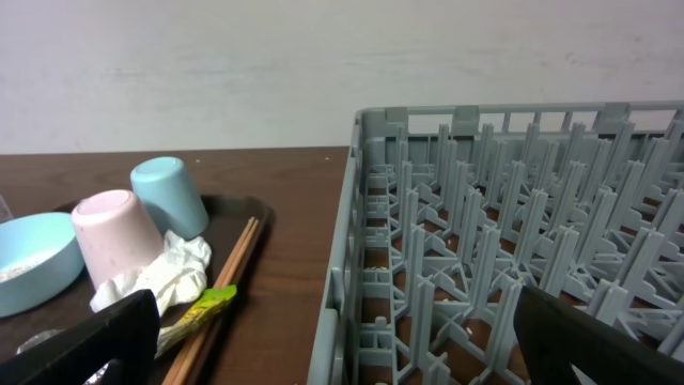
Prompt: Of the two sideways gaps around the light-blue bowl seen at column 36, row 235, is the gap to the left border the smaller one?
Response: yes

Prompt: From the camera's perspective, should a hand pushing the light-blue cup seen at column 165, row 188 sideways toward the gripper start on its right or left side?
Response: left

